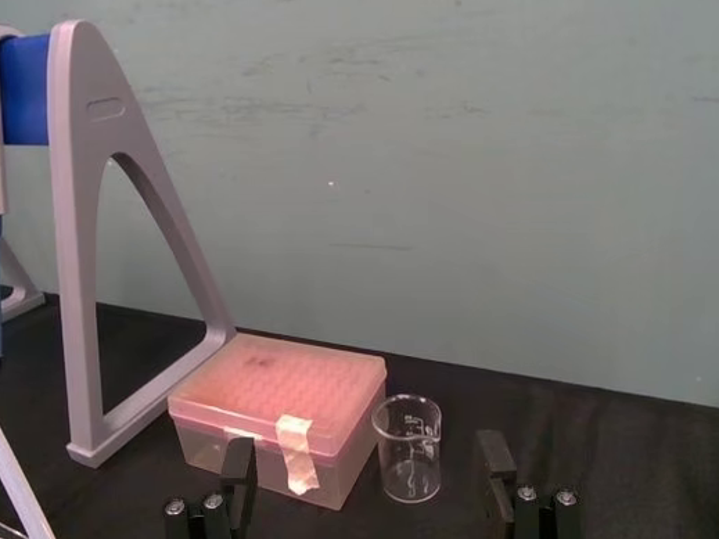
Prompt: depth from camera for the surface at <31, 459>
Answer in a sentence.
Response: In camera coordinates, the surface at <31, 459> has a depth of 14.5 inches.

Prompt: What's the difference between how far the surface at <35, 365> is and how far the surface at <89, 284> is from the camera? Answer in a sentence.
Response: With the surface at <89, 284> set to zero depth, the surface at <35, 365> sits at 5.7 inches.

Prompt: Is the surface at <248, 391> nearer the camera than the surface at <396, 287>, or is it the reverse? Answer in a sentence.
Response: Of the surface at <248, 391> and the surface at <396, 287>, the one in front from the camera's view is the surface at <248, 391>.

Prompt: What is the depth value of the surface at <471, 112>? Answer in a sentence.
Response: The depth at the surface at <471, 112> is 24.7 inches.

